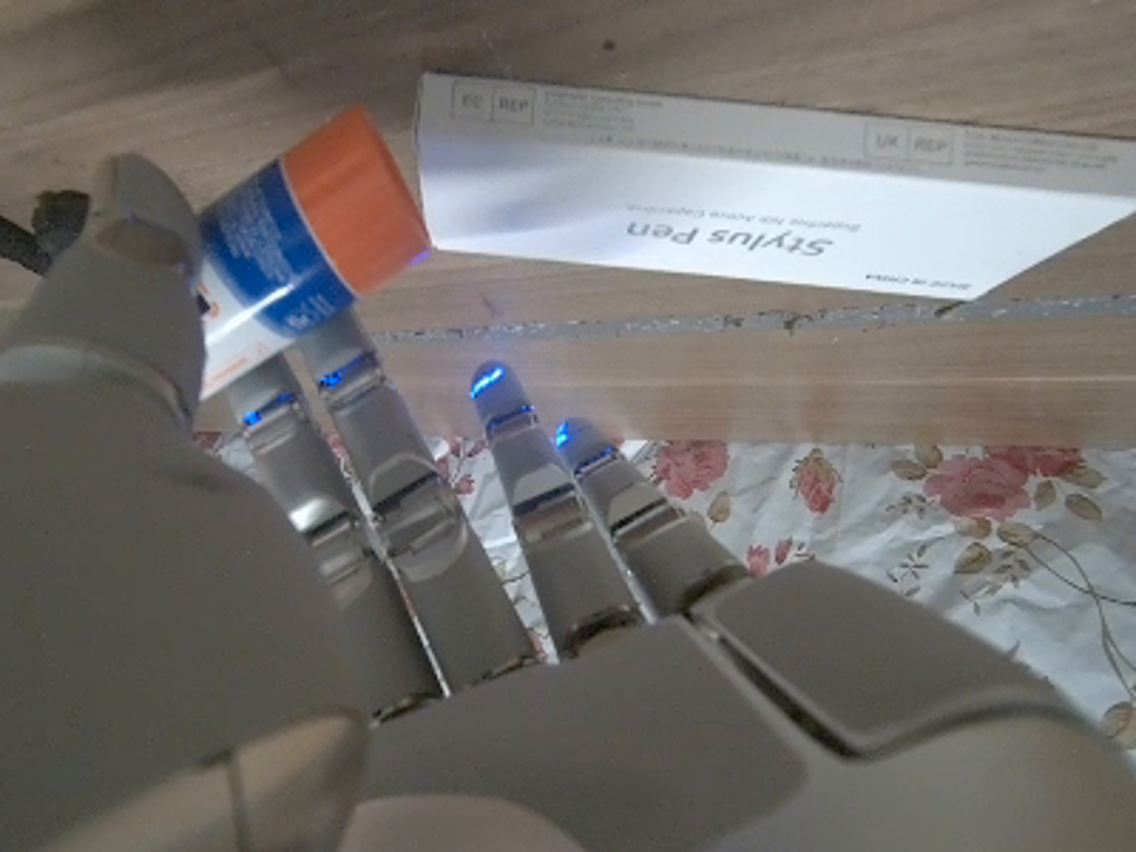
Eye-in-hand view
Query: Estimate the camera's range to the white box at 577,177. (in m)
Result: 0.173 metres.
